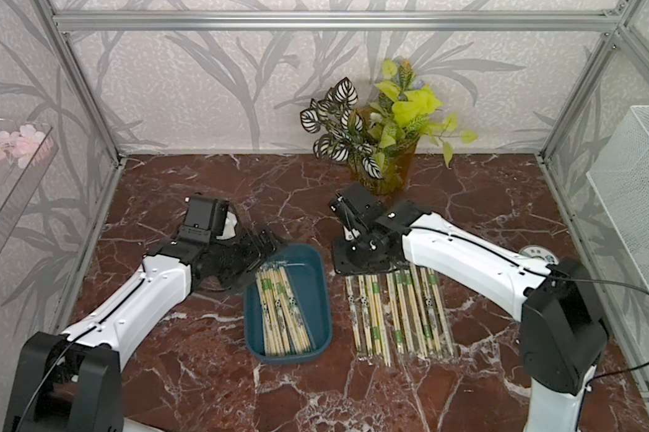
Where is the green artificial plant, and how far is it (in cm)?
(399, 112), 97.9 cm
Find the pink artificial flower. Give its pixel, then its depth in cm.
(19, 147), 77.7 cm
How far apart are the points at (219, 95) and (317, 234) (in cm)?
42.3
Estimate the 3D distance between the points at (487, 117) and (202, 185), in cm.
75.8
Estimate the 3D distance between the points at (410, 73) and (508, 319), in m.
0.564
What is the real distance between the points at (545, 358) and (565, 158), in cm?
87.2
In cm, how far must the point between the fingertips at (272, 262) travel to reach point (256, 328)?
15.0
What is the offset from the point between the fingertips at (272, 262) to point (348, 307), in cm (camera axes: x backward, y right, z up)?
-7.0, 15.3, -10.4
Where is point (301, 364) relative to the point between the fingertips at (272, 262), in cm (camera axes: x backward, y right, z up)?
-0.2, 5.7, -19.8
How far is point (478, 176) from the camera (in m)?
1.188
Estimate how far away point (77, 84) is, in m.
1.054
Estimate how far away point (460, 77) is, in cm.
110.1
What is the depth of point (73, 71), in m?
1.031
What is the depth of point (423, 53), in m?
1.051
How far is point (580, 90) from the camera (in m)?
1.089
